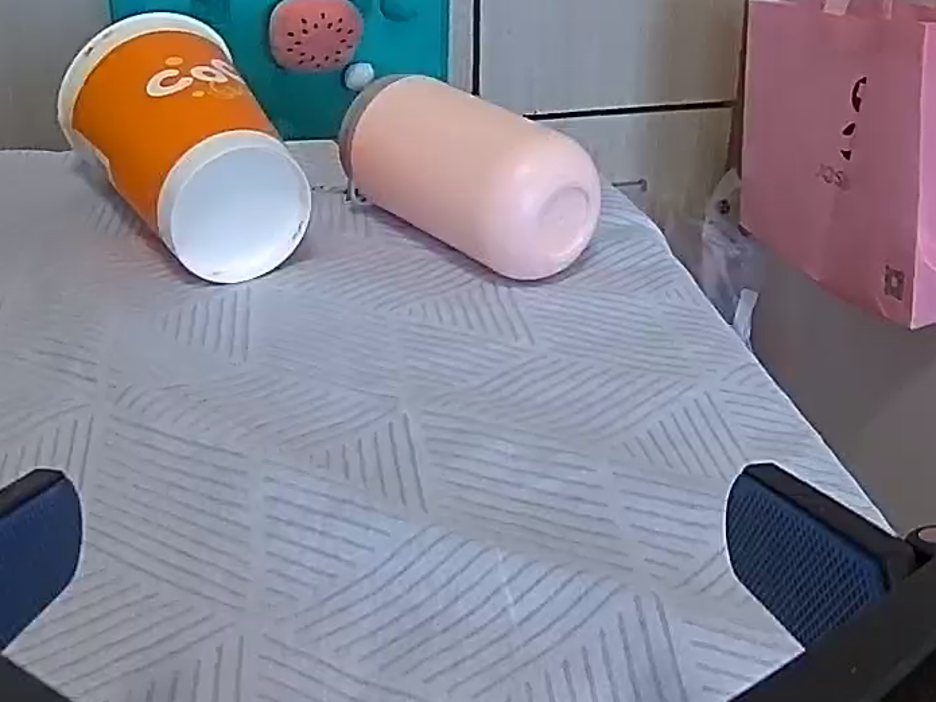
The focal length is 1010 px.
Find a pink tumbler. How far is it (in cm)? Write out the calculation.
Position in the image: (478, 177)
Opposite edges: (438, 237), (502, 110)
Apparent size = √((502 - 438)² + (237 - 110)²) = 142 px
True size ≈ 5.6 cm
Depth = focal length × true size / apparent size = 1010 × 5.6 / 142 = 39.8 cm
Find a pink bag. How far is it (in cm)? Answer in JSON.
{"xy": [859, 104], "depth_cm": 82.5}
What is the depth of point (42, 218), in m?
0.44
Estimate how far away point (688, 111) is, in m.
1.18
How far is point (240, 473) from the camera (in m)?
0.28
